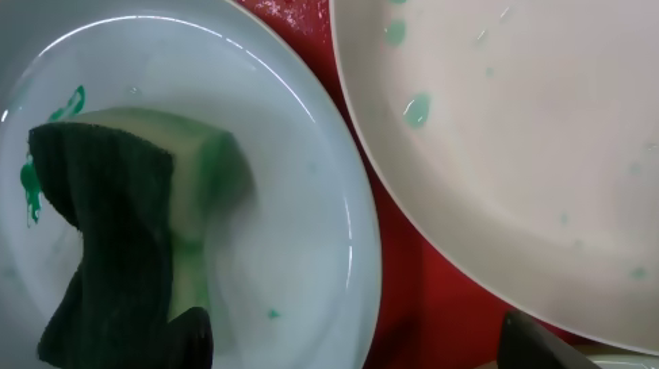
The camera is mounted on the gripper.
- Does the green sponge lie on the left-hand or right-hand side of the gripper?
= left
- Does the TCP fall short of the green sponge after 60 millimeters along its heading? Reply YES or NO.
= NO
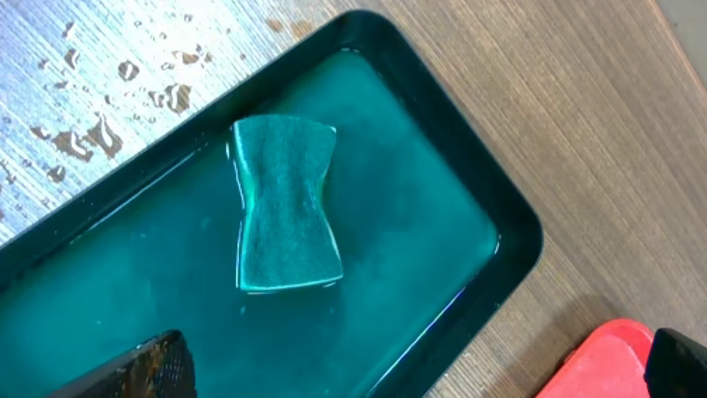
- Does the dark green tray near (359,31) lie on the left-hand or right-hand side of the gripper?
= left
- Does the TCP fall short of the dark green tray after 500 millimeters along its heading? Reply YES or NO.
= NO
